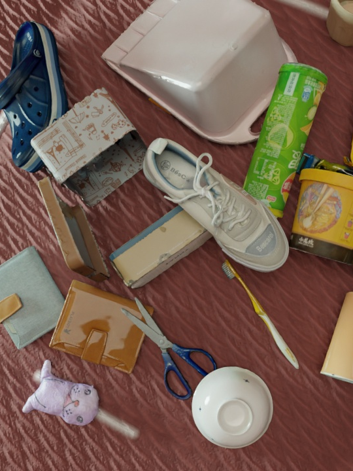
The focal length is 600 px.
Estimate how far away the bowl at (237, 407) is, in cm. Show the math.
Edges: (232, 366), (232, 448)
Real size ≈ 11.6 cm
Size in pixels = 448 − 366 = 82 px
Depth = focal length × real size / size in pixels = 600 × 11.6 / 82 = 84.9 cm
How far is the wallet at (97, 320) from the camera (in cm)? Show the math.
Edges: (60, 314), (142, 344)
Real size ≈ 13.1 cm
Size in pixels = √((142 − 60)² + (344 − 314)²) = 87 px
Depth = focal length × real size / size in pixels = 600 × 13.1 / 87 = 90.3 cm
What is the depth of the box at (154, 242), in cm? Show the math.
Edges: (118, 275), (196, 221)
Real size ≈ 14.0 cm
Size in pixels = √((196 − 118)² + (275 − 221)²) = 95 px
Depth = focal length × real size / size in pixels = 600 × 14.0 / 95 = 88.4 cm
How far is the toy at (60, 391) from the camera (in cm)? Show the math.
Edges: (37, 386), (97, 414)
Real size ≈ 9.9 cm
Size in pixels = √((97 − 37)² + (414 − 386)²) = 66 px
Depth = focal length × real size / size in pixels = 600 × 9.9 / 66 = 90.0 cm
